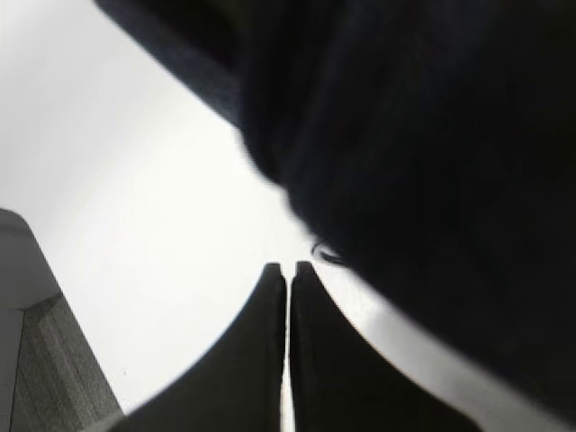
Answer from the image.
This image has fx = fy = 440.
Can you see whether point (x=41, y=333) or point (x=182, y=232) is farther from the camera?
=> Point (x=41, y=333).
depth of point (x=144, y=400)
I need it in millimetres.
=> 203 millimeters.
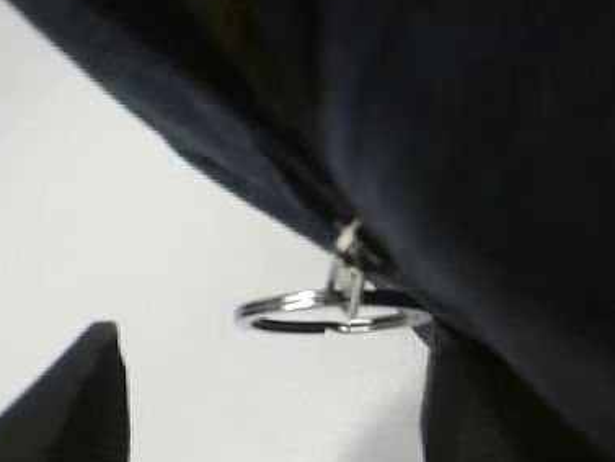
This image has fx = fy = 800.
Can you see whether point (x=132, y=146) or point (x=41, y=395) is farther from the camera?
=> Point (x=132, y=146).
depth of point (x=18, y=62)
I need it in millimetres.
=> 252 millimeters.
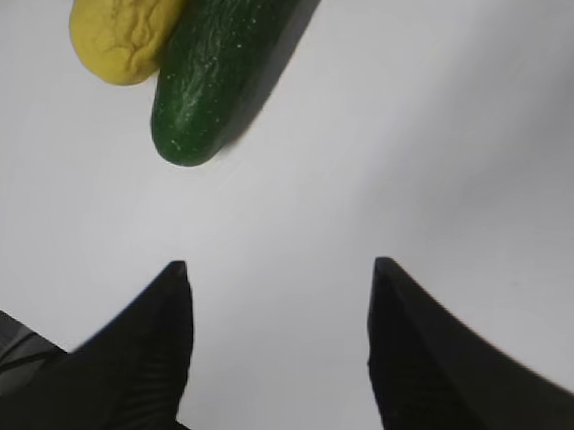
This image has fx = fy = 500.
Can you see whether point (x=145, y=201) or point (x=369, y=0) is farther from the camera?
=> Point (x=145, y=201).
depth of point (x=516, y=367)
I need it in millimetres.
=> 77 millimeters.
